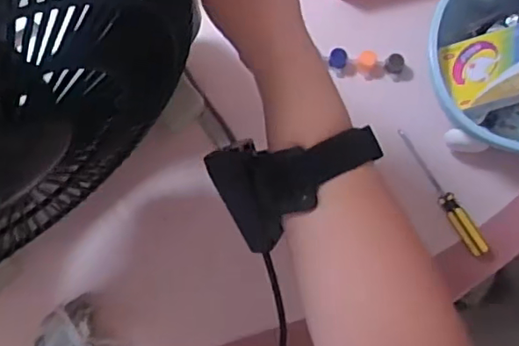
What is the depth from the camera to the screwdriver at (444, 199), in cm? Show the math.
Edge pixels: (400, 130), (484, 256)
Physical size across the line of sight ≈ 14.7 cm
Size in the image = √((484 - 400)² + (256 - 130)²) = 151 px
Focal length ≈ 560 px
Distance = focal length · physical size / size in the image = 560 · 14.7 / 151 = 54.5 cm
